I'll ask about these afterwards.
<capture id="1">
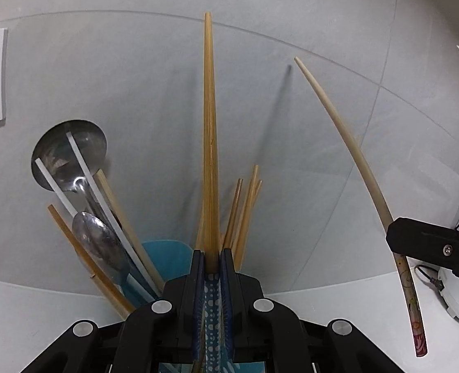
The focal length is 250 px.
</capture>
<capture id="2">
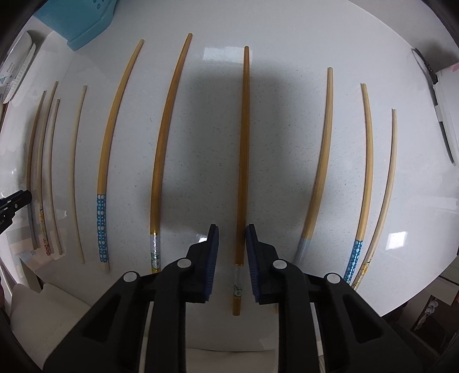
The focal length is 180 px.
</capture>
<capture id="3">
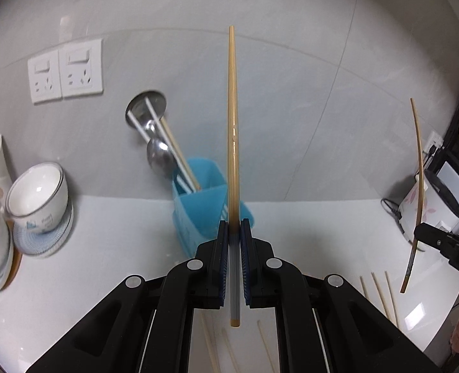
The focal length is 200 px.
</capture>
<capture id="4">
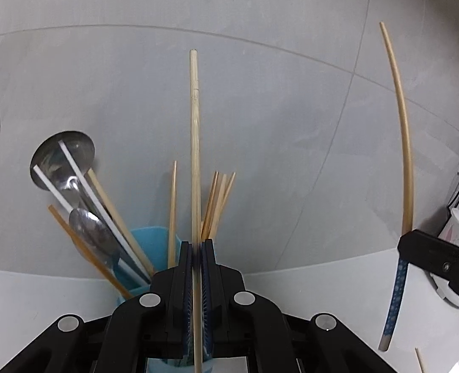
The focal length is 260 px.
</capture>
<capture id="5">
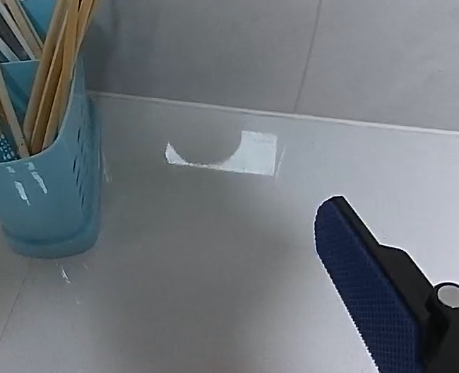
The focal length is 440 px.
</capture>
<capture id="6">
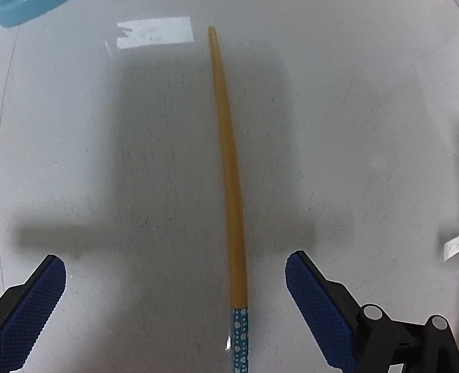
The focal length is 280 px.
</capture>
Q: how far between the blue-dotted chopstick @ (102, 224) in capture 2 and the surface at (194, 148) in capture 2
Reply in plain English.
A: Approximately 101 millimetres.
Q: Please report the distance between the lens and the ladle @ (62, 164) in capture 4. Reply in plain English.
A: 187 millimetres from the camera.
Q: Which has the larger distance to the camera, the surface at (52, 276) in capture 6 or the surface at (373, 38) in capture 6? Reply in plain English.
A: The surface at (373, 38) in capture 6, it's more distant.
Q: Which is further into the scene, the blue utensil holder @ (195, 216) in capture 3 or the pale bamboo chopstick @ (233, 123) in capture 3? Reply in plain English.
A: It's the blue utensil holder.
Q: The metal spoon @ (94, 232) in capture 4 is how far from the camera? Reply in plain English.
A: Roughly 204 millimetres.
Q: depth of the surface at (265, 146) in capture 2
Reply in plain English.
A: 113 millimetres, roughly.
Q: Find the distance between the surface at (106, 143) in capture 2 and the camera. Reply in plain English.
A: 108 millimetres, roughly.
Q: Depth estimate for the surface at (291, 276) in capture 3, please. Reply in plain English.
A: About 70 millimetres from the camera.
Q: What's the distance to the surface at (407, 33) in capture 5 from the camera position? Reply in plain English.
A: 325 millimetres from the camera.
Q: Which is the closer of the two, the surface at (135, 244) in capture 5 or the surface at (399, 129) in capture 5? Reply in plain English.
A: Closer: the surface at (135, 244) in capture 5
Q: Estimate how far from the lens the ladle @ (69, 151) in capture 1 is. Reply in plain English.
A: That's 158 millimetres.
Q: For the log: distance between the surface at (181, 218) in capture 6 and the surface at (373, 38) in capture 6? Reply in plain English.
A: I'd say 212 millimetres.
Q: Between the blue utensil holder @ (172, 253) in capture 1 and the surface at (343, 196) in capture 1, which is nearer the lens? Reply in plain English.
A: The blue utensil holder @ (172, 253) in capture 1, by the look of it.
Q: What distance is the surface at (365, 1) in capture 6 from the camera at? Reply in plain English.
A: 197 millimetres from the camera.
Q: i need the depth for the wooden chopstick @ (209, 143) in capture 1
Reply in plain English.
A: 128 millimetres, roughly.
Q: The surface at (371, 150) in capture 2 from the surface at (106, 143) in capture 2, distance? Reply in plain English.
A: My estimate is 220 millimetres.
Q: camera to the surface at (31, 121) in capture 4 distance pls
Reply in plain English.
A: Estimated at 192 millimetres.
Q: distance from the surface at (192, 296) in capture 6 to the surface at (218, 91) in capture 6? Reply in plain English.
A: Approximately 111 millimetres.
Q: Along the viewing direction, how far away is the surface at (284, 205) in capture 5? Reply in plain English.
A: It's 367 millimetres away.
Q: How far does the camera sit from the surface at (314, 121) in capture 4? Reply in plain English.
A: Somewhere near 289 millimetres.
